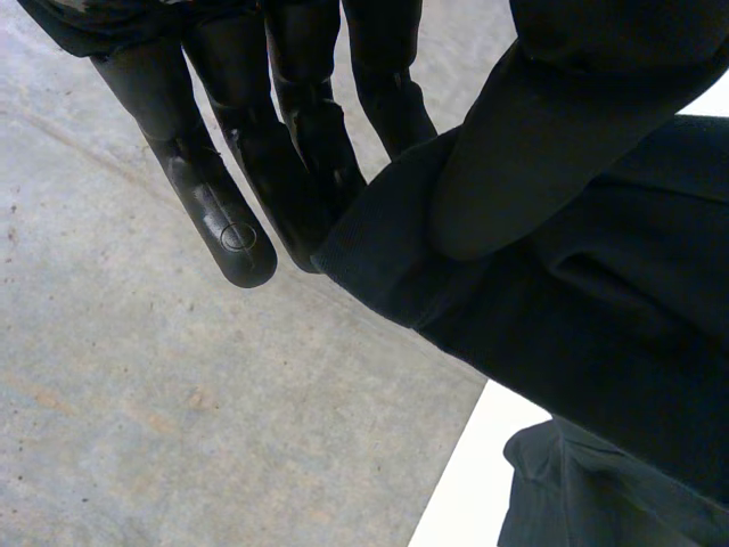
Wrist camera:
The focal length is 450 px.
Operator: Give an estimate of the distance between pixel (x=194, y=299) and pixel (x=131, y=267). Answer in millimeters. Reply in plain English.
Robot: 107 mm
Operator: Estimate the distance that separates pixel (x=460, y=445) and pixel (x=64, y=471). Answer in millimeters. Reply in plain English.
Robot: My estimate is 601 mm.
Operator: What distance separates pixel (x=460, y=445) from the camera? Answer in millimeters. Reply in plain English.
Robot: Roughly 737 mm from the viewpoint.
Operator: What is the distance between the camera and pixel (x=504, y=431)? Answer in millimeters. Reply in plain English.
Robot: I'd estimate 657 mm.
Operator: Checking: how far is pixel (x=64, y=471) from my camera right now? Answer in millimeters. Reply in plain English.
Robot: Close to 641 mm.
